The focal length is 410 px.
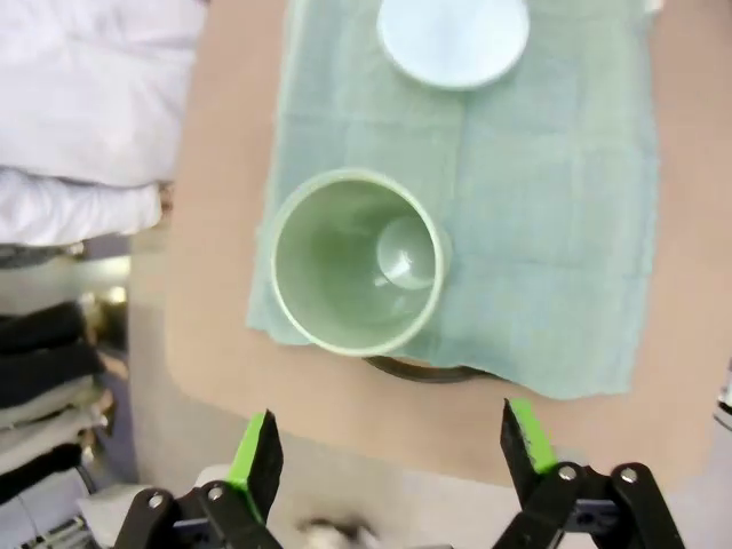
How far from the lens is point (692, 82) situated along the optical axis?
26.5 centimetres

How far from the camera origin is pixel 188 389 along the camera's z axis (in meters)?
0.44

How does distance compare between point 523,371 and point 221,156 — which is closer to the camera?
point 523,371

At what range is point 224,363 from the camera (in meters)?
0.42

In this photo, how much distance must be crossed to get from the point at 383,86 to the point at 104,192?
42.0 cm

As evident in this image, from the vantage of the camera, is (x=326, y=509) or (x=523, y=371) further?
(x=326, y=509)

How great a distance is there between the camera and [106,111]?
1.411ft

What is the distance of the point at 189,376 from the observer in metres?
0.44

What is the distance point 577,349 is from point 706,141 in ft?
0.75

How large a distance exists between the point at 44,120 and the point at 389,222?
43.2cm

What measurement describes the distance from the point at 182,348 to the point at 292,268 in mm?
288

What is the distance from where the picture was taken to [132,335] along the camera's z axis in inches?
60.20

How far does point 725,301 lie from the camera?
0.905 feet

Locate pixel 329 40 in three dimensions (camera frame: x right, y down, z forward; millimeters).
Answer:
(-35, -227, 347)

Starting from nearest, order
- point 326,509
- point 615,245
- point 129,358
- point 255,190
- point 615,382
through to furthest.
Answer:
point 615,245
point 615,382
point 255,190
point 326,509
point 129,358

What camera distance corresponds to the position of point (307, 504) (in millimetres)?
1287

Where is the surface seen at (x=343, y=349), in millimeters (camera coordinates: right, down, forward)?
(-11, 33, 198)

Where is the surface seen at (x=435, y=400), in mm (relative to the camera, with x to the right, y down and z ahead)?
(62, 107, 361)

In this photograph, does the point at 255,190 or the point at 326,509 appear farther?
the point at 326,509

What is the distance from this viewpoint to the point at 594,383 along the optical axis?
310 millimetres

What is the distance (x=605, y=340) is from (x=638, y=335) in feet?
0.13

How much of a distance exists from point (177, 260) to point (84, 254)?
1.55 m

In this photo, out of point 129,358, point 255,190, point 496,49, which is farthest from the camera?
point 129,358
